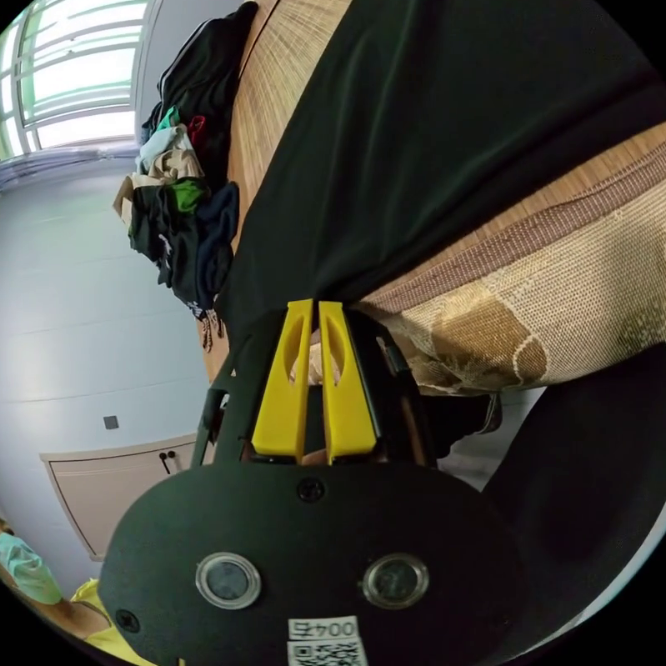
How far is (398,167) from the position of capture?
0.398 feet

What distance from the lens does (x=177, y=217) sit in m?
0.503

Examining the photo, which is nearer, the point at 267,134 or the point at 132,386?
the point at 267,134

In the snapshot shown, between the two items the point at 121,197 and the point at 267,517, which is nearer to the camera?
the point at 267,517

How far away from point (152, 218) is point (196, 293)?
0.927ft

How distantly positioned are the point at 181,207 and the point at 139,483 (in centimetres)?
187.7

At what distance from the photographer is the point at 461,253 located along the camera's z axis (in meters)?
0.110

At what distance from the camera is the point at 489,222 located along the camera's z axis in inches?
3.65

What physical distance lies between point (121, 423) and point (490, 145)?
2.057 m

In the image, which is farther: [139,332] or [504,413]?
[139,332]

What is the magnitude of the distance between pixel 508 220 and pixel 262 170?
14.38 inches

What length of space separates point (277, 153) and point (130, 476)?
2.079 m

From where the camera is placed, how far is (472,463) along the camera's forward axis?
579 mm

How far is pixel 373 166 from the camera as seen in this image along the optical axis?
0.436 feet

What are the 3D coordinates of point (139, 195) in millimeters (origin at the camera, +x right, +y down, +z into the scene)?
(-571, -401, 464)

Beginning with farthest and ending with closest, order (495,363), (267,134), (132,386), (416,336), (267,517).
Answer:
1. (132,386)
2. (267,134)
3. (416,336)
4. (495,363)
5. (267,517)

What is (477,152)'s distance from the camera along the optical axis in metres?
0.081

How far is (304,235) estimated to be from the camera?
220 millimetres

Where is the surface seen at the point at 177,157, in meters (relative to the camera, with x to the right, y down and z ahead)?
(-0.412, -0.464, 0.424)

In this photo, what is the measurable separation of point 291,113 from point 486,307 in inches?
12.65

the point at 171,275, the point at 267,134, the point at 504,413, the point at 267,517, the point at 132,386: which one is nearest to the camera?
the point at 267,517

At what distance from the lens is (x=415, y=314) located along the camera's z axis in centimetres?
14.5

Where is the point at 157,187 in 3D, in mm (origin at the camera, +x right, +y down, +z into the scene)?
(-482, -394, 448)
